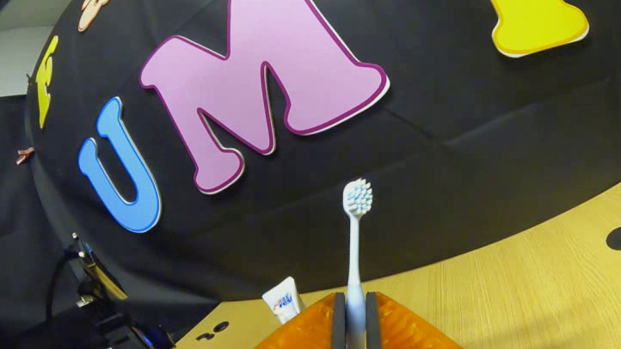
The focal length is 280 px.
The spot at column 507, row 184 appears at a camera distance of 12.2 inches.
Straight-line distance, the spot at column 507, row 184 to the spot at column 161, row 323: 43.5 inches.
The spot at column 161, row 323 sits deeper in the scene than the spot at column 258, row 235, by 10.0 inches.
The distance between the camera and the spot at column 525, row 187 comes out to 11.9 inches.
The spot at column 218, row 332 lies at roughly 22.8 inches from the camera.
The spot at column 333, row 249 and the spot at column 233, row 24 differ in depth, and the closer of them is the spot at column 233, row 24.
